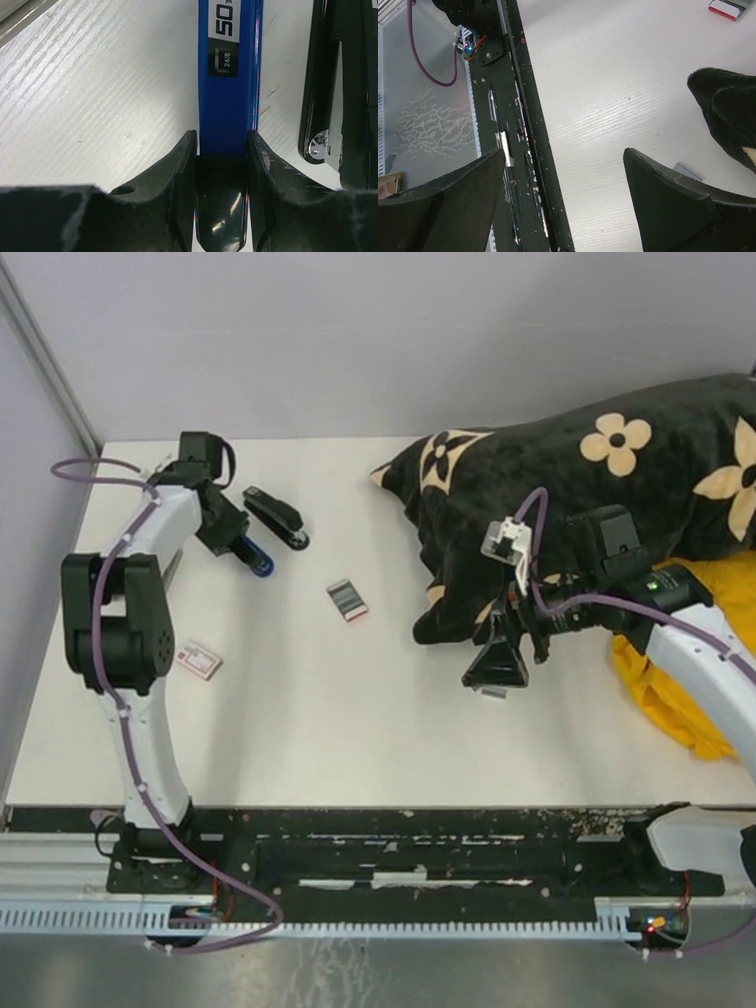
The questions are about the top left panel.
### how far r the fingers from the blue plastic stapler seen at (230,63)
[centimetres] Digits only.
4.8

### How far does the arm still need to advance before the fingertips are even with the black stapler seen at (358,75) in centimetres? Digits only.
3.1

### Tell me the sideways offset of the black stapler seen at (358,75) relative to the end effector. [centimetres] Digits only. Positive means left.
-7.9

